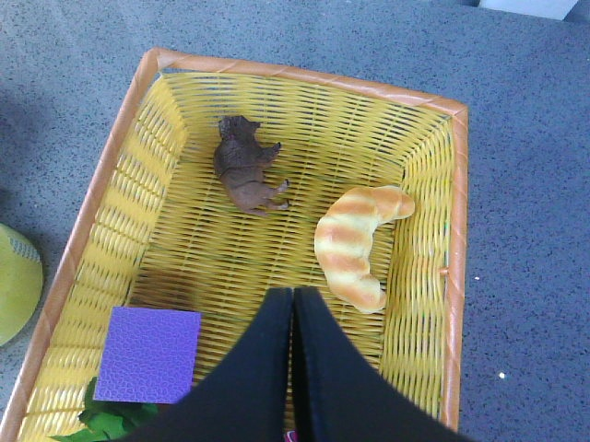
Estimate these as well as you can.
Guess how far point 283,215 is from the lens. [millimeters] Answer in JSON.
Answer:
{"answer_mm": 412}
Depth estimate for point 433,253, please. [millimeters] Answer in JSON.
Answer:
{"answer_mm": 362}
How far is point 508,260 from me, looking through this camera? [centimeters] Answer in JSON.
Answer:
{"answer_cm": 41.8}
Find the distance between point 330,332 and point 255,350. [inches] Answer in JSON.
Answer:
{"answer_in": 0.6}
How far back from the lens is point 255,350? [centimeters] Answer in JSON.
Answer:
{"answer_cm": 8.1}
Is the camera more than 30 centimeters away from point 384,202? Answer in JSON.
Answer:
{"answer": true}
